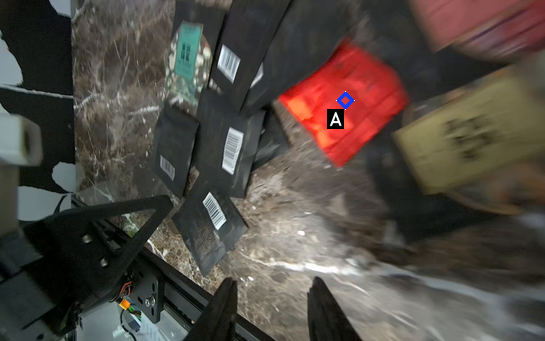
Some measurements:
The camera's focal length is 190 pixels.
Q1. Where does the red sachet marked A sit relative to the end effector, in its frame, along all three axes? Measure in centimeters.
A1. Right: 4.5 centimetres, up: 7.3 centimetres, forward: 6.1 centimetres.

